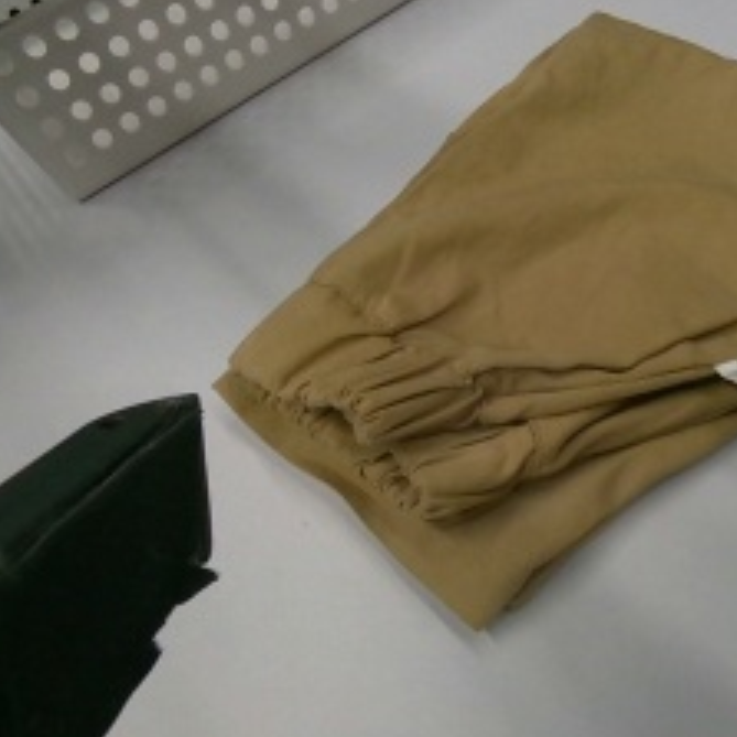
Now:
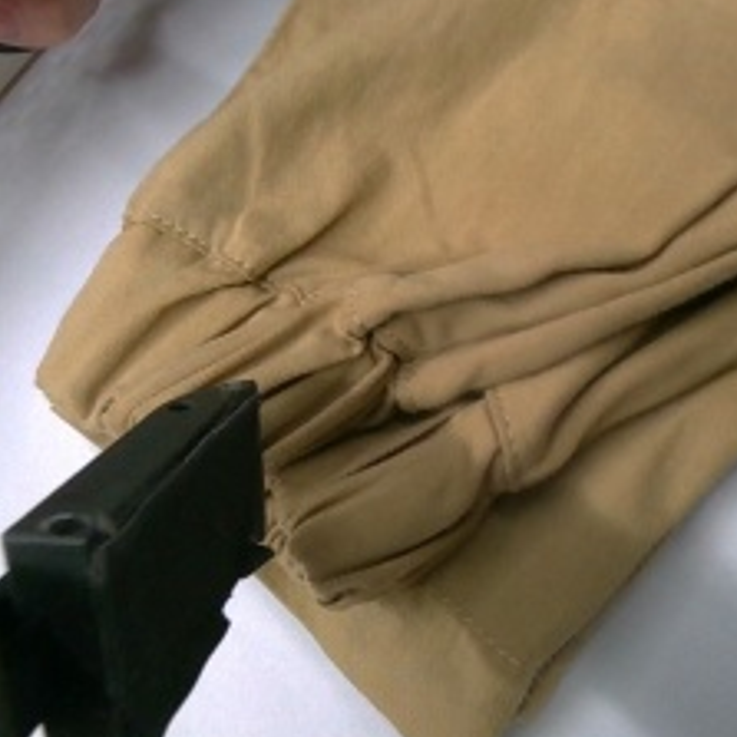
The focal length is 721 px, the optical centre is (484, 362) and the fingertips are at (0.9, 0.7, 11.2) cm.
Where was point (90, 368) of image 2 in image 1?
[289, 362]
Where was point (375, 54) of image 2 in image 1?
[487, 225]
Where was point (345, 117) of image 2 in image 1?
[460, 254]
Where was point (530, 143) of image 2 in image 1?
[566, 295]
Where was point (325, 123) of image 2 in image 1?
[448, 254]
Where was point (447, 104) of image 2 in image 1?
[521, 261]
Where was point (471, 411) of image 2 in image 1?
[519, 428]
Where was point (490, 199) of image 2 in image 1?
[537, 320]
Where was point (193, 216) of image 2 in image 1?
[361, 289]
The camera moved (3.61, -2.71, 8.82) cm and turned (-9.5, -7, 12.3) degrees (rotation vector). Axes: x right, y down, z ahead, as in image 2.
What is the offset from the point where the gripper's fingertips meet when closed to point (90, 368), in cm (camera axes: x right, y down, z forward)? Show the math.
Same point in image 1: (289, 362)
Lens distortion: small
Corrected for the turn = (289, 362) rotated by (9.5, 7, -12.3) degrees = (371, 276)
Disparity in x = 371 - 90 = 281 px
Pixels from centre = 371 - 484 = -113 px
Depth = (focal length × move right - pixels from centre × move ahead) / disparity = (721 × 3.61 - (-113) × 8.82) / 281 = (2602.81 - (-996.66)) / 281 = 3599.47 / 281 = 12.8 cm
Right of the camera = (x - centre x) × depth / focal length = (90 - 484) × 12.8 / 721 = -7.0 cm
Down from the camera = (y - centre y) × depth / focal length = (368 - 362) × 12.8 / 721 = 0.1 cm
From the fingertips = (right, down, depth) - fingertips = (-7.0, 0.1, 12.8) - (0.9, 0.7, 11.2) = (-7.9, -0.6, 1.6) cm
Between the fingers? no
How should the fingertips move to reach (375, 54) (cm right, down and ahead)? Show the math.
Same point in image 1: (487, 225)
Lens distortion: small
Corrected for the turn = (487, 225) rotated by (9.5, 7, -12.3) degrees = (533, 88)
Disparity in x = 533 - 375 = 158 px
Pixels from centre = 533 - 484 = 49 px
Depth = (focal length × move right - pixels from centre × move ahead) / disparity = (721 × 3.61 - 49 × 8.82) / 158 = (2602.81 - 432.18) / 158 = 2170.63 / 158 = 13.7 cm
Right of the camera = (x - centre x) × depth / focal length = (375 - 484) × 13.7 / 721 = -2.1 cm
Down from the camera = (y - centre y) × depth / focal length = (54 - 362) × 13.7 / 721 = -5.9 cm
From the fingertips = (right, down, depth) - fingertips = (-2.1, -5.9, 13.7) - (0.9, 0.7, 11.2) = (-3.0, -6.6, 2.5) cm
Between the fingers? no
